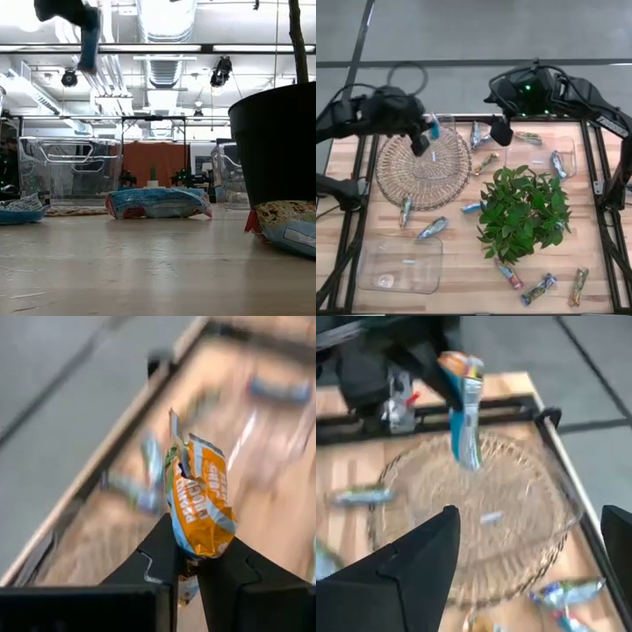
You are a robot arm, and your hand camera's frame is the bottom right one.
the bar near x=462, y=416 horizontal side vs hand - Left.
the bar near x=462, y=416 camera distance - 9 inches.
Image-frame vertical shift to point the gripper at the bar near x=462, y=416 - Up.
